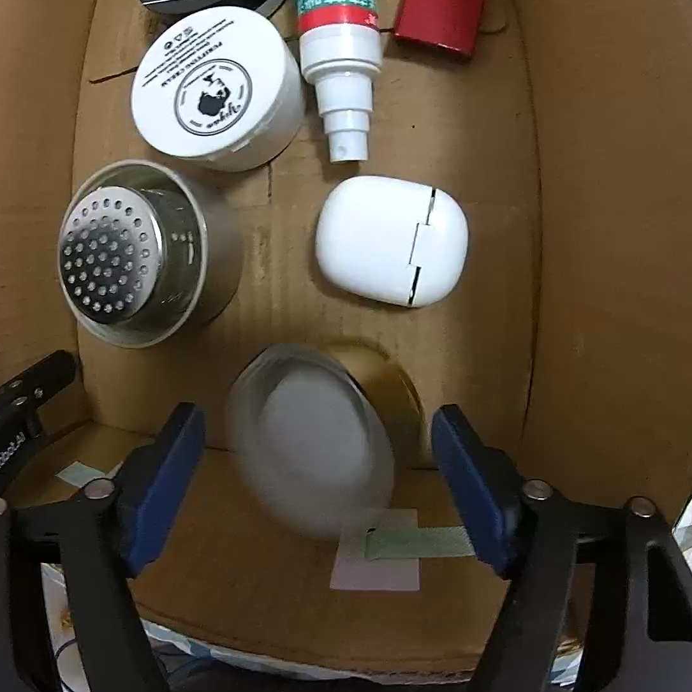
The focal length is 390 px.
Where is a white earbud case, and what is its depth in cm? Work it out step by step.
Pixel: (391, 241)
Opposite edges: (317, 225), (466, 257)
Size in the image = sqrt((466 - 317)^2 + (257 - 225)^2) = 152 px
Real size: about 5.7 cm
Distance = focal length * real size / size in the image = 390 * 5.7 / 152 = 14.6 cm
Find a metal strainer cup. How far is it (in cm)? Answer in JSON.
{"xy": [141, 263], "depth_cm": 12.0}
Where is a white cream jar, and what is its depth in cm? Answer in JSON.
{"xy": [218, 91], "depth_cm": 13.0}
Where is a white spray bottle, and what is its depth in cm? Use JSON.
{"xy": [339, 21], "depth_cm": 12.2}
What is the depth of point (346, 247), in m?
0.141
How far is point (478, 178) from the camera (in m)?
0.150
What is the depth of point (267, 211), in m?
0.171
